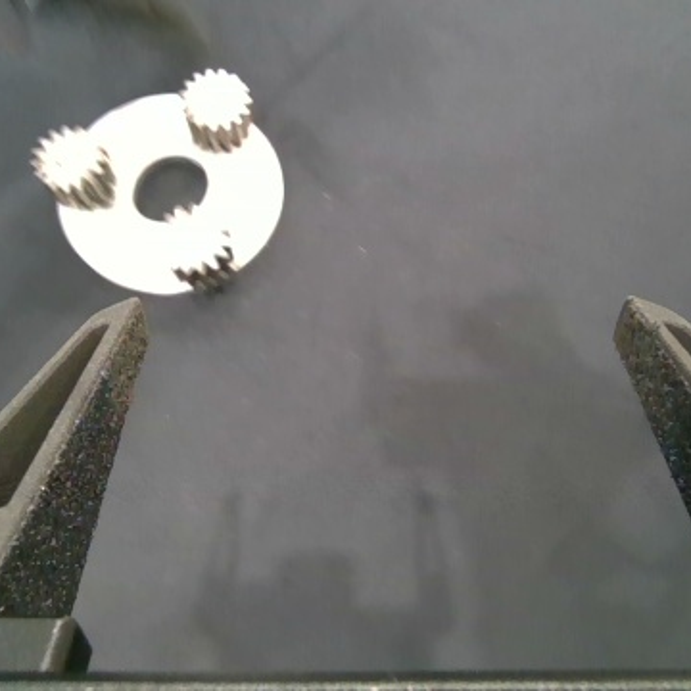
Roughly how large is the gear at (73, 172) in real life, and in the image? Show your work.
Physical size ≈ 4.7 cm
Edge pixels: (73, 129), (73, 206)
Apparent size = 206 - 129 = 77 px
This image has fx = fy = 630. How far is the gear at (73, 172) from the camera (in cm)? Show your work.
Distance = focal length · physical size / apparent size = 630 · 4.7 / 77 = 38.5 cm
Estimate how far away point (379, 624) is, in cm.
32.3
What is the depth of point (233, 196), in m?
0.40
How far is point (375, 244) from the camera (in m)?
0.39
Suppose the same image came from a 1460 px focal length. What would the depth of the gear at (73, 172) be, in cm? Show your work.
Distance = focal length · physical size / apparent size = 1460 · 4.7 / 77 = 89.1 cm
